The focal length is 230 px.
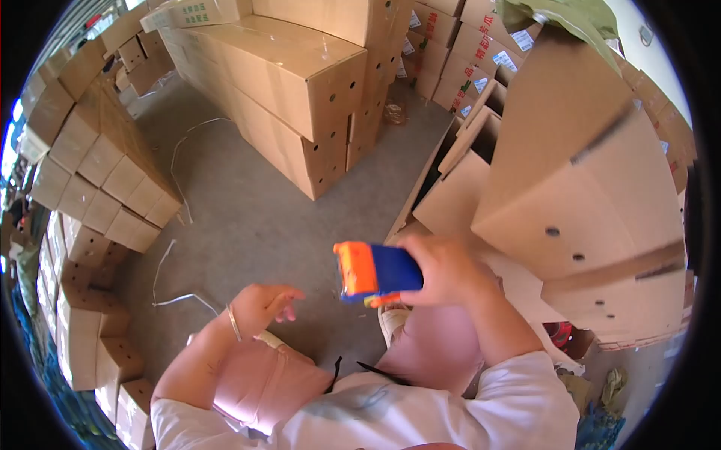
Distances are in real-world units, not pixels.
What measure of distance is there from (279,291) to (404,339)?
0.811 ft

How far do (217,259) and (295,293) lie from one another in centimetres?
55.9

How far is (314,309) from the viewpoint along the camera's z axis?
705 millimetres

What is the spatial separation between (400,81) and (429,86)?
0.16m

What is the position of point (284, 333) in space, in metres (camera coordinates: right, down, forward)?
(-0.219, 0.383, 0.671)

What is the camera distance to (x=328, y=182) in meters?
0.83

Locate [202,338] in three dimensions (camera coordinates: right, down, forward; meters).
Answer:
(-0.205, 0.167, 0.236)

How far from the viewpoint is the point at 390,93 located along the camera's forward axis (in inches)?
41.02

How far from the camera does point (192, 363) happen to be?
218 mm

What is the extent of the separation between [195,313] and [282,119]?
74.2 centimetres

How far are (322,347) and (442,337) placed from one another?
18.80 inches

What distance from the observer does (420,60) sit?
907mm

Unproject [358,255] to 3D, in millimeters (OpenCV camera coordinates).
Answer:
(8, 40, 245)

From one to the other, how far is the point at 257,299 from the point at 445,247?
261 millimetres

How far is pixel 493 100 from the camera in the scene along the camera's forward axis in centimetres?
48.3

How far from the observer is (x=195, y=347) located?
22.9 centimetres

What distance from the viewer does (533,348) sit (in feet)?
0.72

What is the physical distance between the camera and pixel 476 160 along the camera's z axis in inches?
13.26
